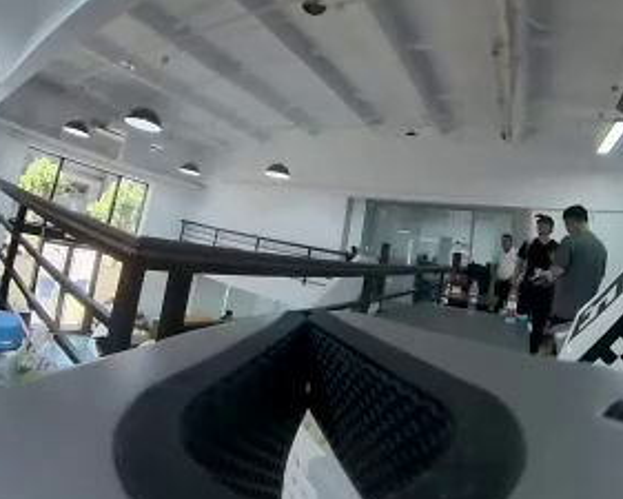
1. Can you tell me whether the spot at (570,125) or the spot at (406,140) is closer to the camera?
spot at (570,125)
2. Let me know the depth of the spot at (213,214). In m, please. Round it.
7.5
3. Depth reading at the spot at (182,103)? In m, please. Round it.
5.9
4. how far away is the spot at (338,225) from the camera in this shot
In m, please. Round it.
6.4
5. What depth would a depth sensor at the camera report for the spot at (238,111)? In m, please. Round it.
6.3
6. What is the true 3D distance from the spot at (116,200) to the spot at (570,125)? In m, please. Round it.
8.6
